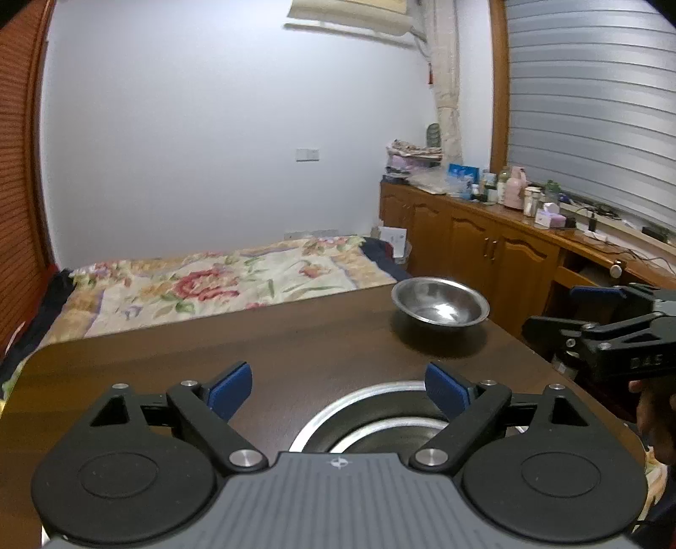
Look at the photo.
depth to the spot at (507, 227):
50.3 inches.
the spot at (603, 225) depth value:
42.8 inches.
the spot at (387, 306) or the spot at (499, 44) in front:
The spot at (387, 306).
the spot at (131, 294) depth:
38.6 inches.
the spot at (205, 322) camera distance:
15.6 inches.
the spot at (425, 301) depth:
17.2 inches.
